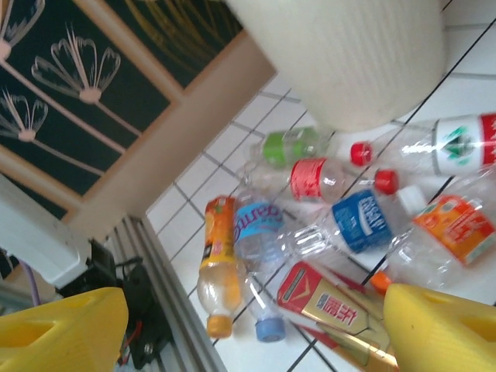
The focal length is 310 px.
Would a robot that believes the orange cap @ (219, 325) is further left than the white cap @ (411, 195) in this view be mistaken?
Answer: No.
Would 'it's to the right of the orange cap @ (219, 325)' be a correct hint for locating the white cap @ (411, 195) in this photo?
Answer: Yes.
